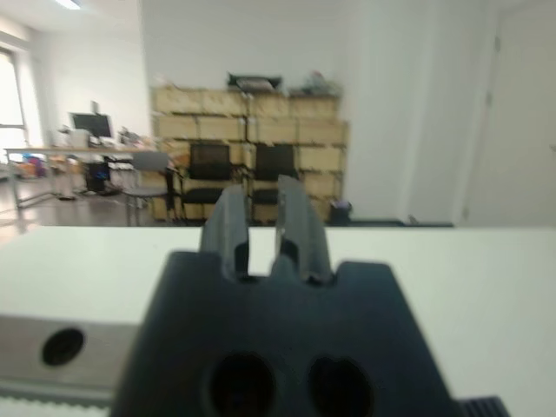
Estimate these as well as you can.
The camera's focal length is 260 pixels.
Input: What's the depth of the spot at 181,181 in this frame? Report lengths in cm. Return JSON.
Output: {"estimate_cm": 251.8}
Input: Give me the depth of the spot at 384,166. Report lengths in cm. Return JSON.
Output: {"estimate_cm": 264.9}
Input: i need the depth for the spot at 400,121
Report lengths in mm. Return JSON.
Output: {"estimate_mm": 2515}
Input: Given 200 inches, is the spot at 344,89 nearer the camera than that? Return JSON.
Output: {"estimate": true}
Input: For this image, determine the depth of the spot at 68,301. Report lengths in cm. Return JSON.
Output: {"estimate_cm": 35.2}
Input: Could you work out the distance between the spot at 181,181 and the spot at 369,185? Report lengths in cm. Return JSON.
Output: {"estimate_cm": 194.7}
